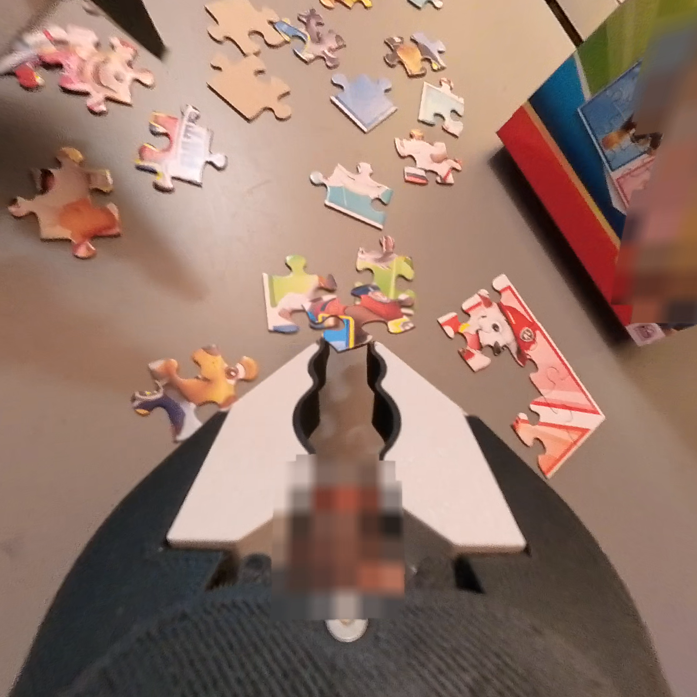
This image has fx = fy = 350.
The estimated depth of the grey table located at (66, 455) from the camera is 14.4 centimetres.
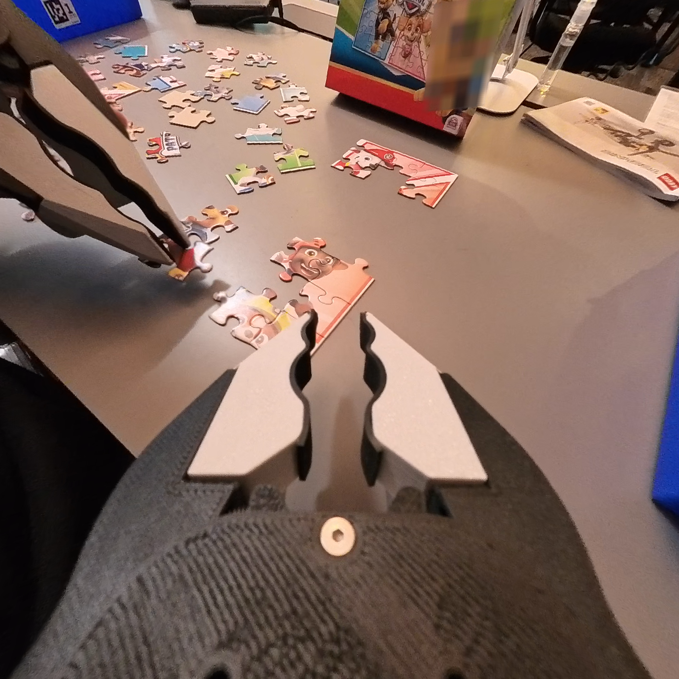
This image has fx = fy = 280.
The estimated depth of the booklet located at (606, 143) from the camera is 33.5 centimetres.
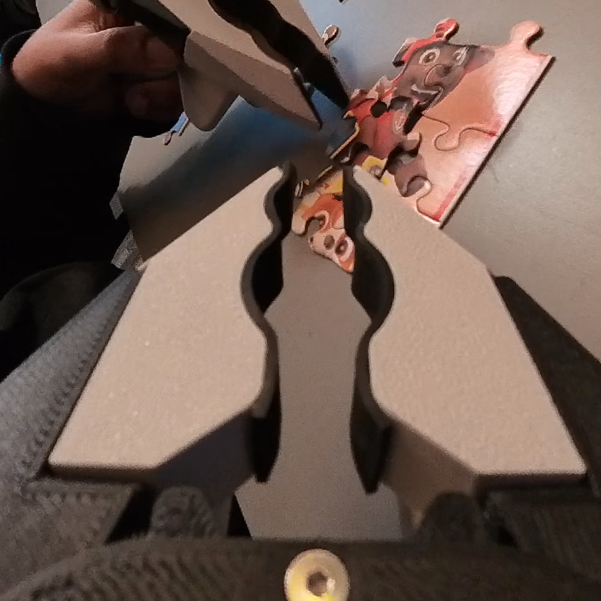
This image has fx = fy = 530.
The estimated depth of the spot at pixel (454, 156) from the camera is 18.0 centimetres.
